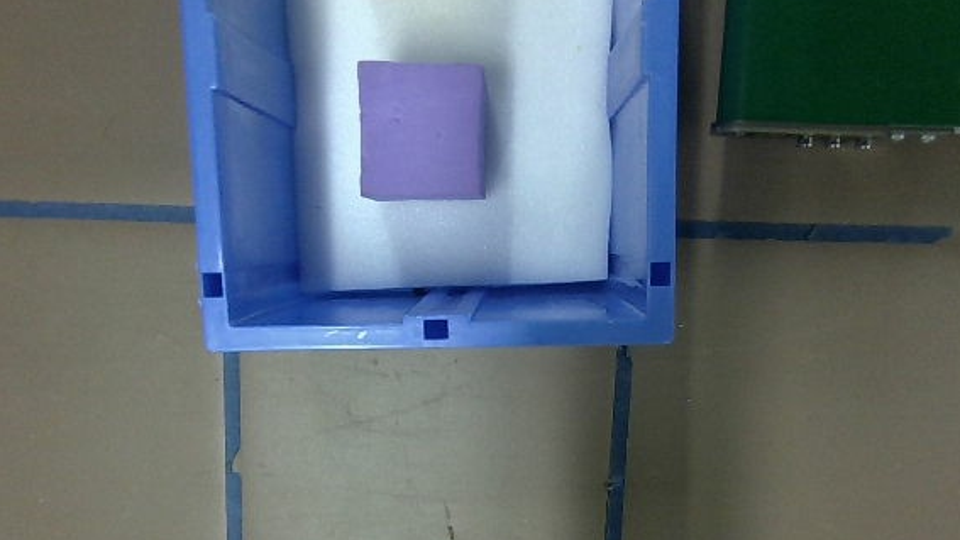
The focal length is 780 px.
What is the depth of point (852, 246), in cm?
45.5
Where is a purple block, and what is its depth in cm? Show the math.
Location: (422, 109)
Edge pixels: (422, 65), (422, 198)
Span in the image = 198 - 65 = 133 px
Physical span ≈ 6.0 cm
Depth = focal length · physical span / span in the image = 780 · 6.0 / 133 = 35.2 cm
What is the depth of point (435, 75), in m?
0.359
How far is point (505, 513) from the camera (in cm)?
49.3
